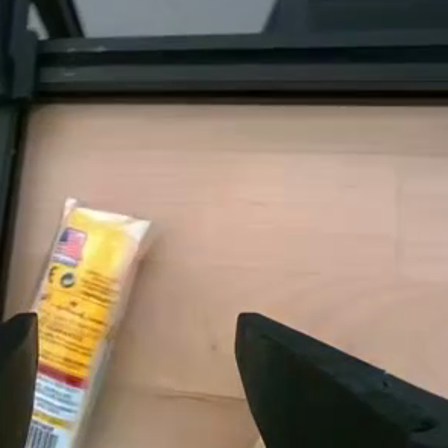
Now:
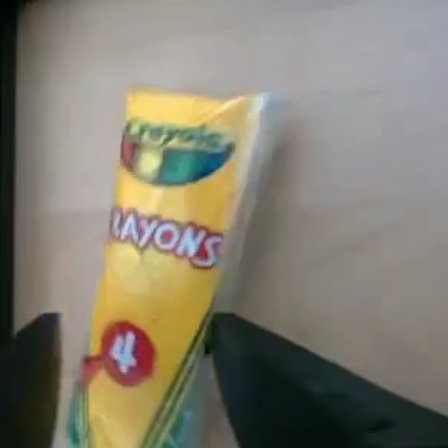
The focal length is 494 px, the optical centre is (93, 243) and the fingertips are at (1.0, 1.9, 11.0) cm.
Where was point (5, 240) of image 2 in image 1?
[2, 272]
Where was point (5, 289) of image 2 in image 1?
out of view
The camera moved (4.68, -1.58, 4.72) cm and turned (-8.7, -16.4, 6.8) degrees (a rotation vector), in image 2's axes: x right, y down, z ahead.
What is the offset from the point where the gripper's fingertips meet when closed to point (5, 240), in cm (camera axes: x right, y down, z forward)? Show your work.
Match in image 1: (2, 272)
Lens distortion: small
Corrected for the turn = (2, 272) rotated by (8.7, 16.4, -6.8) degrees = (144, 199)
Parallax in x = 144 - 5 = 139 px
Pixels from centre = 144 - 93 = 51 px
Depth = (focal length * move right - pixels from centre * move ahead) / parallax = (494 * 4.68 - 51 * 4.72) / 139 = (2311.92 - 240.72) / 139 = 2071.2 / 139 = 14.9 cm
Right of the camera = (x - centre x) * depth / focal length = (5 - 93) * 14.9 / 494 = -2.7 cm
Down from the camera = (y - centre y) * depth / focal length = (240 - 243) * 14.9 / 494 = -0.1 cm
From the fingertips = (right, down, depth) - fingertips = (-2.7, -0.1, 14.9) - (1.0, 1.9, 11.0) = (-3.7, -2.0, 3.9) cm
Between the fingers? no
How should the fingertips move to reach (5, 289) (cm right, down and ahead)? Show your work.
Match in image 1: out of view, so can't triangulate
Depth: about 14.7 cm
Right of the camera = (x - centre x) * depth / focal length = (5 - 93) * 14.7 / 494 = -2.6 cm
Down from the camera = (y - centre y) * depth / focal length = (289 - 243) * 14.7 / 494 = 1.4 cm
From the fingertips = (right, down, depth) - fingertips = (-2.6, 1.4, 14.7) - (1.0, 1.9, 11.0) = (-3.6, -0.5, 3.7) cm
Between the fingers? no
